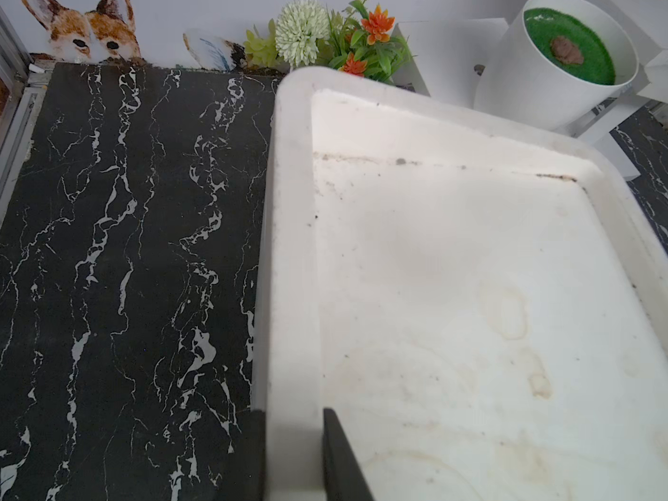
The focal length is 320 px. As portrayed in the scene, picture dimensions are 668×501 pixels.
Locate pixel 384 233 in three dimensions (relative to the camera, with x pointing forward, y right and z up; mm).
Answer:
(141, 20, 7)

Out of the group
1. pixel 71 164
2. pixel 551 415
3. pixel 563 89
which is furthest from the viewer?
pixel 71 164

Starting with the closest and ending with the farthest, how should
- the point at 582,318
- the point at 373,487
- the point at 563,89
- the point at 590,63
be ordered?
the point at 373,487
the point at 582,318
the point at 563,89
the point at 590,63

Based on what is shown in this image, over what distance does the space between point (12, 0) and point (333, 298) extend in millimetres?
592

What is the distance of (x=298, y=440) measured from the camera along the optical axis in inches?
3.10

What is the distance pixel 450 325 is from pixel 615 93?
0.294 metres

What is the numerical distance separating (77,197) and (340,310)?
0.404 meters

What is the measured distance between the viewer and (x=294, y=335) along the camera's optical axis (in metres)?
0.091

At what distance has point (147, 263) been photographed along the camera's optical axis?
345 mm

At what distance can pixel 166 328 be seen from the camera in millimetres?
324

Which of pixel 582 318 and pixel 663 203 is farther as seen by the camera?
pixel 663 203

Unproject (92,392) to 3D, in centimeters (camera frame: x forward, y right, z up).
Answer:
(28.4, -23.5, -12.9)

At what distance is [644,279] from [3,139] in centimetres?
63.8

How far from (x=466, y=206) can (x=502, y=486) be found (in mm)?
105

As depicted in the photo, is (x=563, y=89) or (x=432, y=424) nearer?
(x=432, y=424)

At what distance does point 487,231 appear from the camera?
0.529 ft

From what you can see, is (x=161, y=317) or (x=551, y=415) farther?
(x=161, y=317)

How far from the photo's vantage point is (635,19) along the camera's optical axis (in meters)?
0.343

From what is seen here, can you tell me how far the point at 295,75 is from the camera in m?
0.140

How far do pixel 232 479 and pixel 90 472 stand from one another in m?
0.310

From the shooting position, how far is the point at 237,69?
1.662 feet

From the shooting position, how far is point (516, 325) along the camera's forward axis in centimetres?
14.5

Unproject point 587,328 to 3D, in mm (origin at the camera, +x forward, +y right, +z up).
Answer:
(160, 111, -33)
